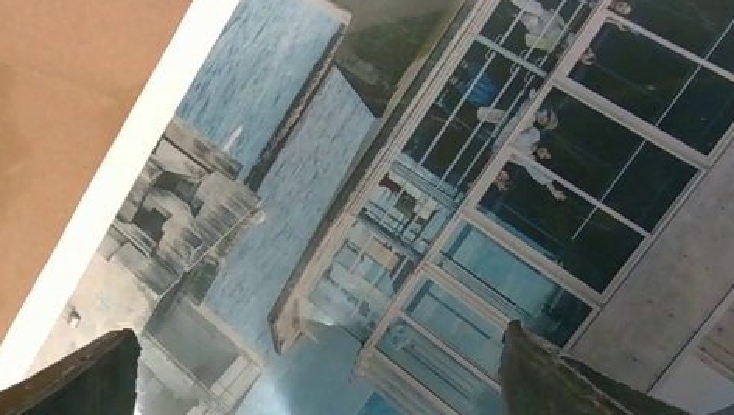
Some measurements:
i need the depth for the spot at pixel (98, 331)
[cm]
19.5 centimetres
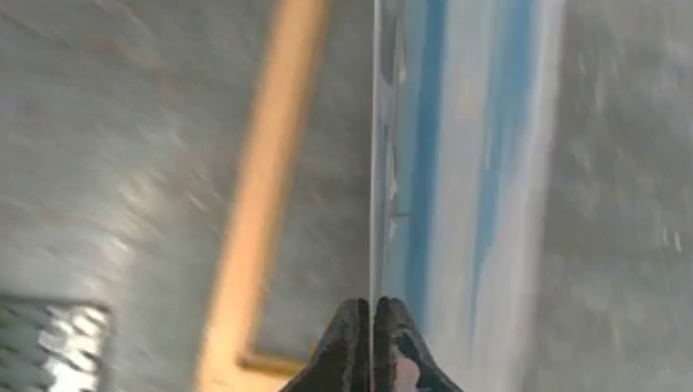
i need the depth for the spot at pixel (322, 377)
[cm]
10.3 centimetres
